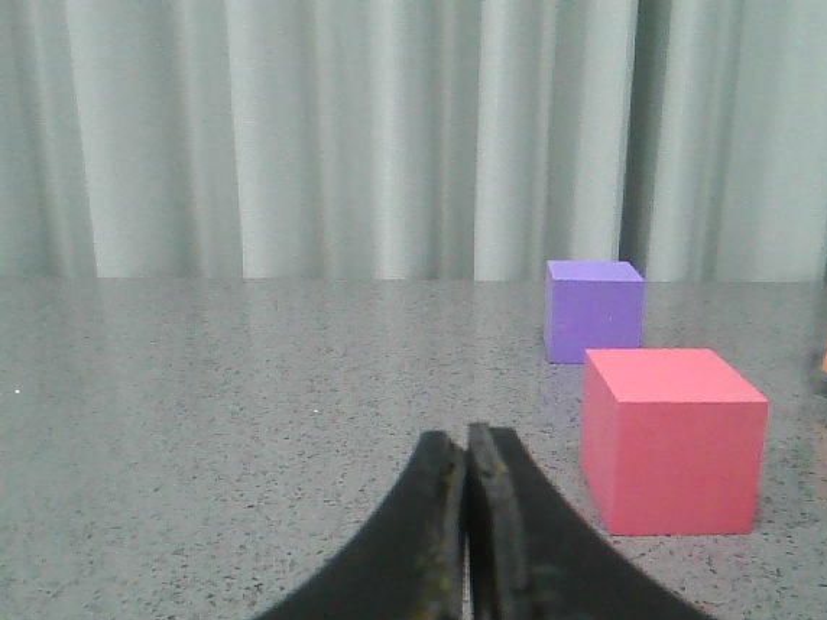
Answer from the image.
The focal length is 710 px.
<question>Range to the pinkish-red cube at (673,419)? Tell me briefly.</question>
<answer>11.1 inches from the camera.</answer>
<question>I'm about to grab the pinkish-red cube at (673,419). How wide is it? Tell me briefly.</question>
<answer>The pinkish-red cube at (673,419): about 3.2 inches.</answer>
